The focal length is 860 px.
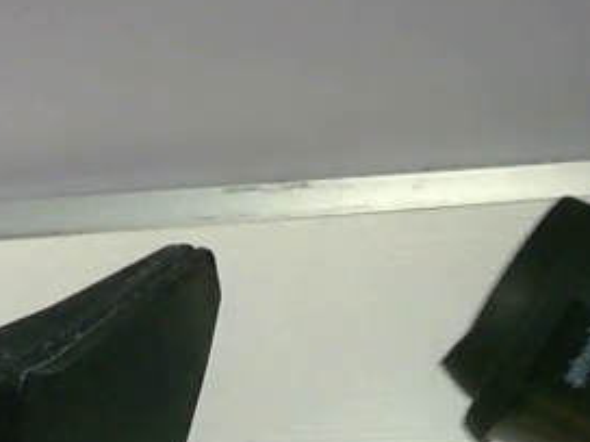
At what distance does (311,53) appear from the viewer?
318mm

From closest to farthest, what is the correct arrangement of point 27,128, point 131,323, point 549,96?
point 131,323 → point 549,96 → point 27,128

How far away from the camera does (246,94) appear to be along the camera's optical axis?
0.348 m

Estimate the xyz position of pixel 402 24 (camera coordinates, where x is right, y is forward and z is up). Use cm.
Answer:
(3.8, 29.4, 6.9)

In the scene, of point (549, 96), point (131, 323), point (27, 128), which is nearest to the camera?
point (131, 323)

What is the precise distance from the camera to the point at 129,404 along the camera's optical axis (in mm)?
121

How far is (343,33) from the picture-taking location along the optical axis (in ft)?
0.997

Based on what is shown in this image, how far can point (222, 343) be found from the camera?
0.373 meters

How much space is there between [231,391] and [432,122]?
5.36 inches

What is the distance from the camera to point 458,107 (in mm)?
329

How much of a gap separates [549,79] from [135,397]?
0.228 meters

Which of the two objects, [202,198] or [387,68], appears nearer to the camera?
[387,68]

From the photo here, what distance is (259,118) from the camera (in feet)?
1.185

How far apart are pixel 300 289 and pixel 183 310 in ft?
0.734

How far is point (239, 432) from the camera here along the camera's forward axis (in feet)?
1.168

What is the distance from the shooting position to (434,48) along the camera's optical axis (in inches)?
11.89

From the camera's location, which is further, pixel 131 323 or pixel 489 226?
pixel 489 226

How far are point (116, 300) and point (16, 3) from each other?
23.3cm

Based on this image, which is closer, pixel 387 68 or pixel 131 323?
pixel 131 323

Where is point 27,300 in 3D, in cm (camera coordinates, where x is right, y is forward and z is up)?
(-12.0, 42.3, -3.5)

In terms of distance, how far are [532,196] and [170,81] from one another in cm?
15.3

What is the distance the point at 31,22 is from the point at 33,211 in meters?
0.137

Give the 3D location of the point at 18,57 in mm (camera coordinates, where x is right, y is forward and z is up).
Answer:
(-107, 353, 65)
